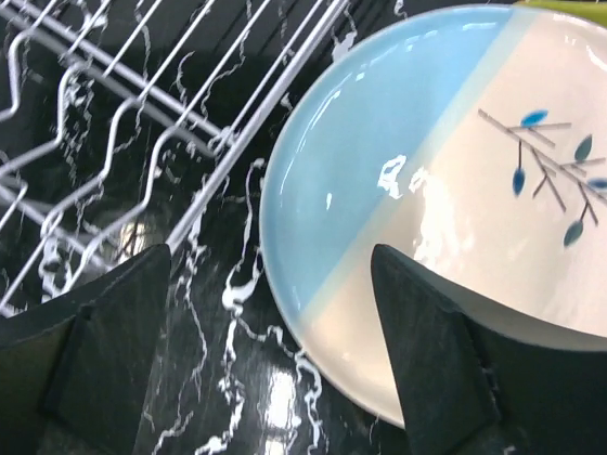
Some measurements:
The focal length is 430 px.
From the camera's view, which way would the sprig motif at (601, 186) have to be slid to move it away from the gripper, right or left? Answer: Right
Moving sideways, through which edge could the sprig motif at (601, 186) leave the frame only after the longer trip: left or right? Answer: Left
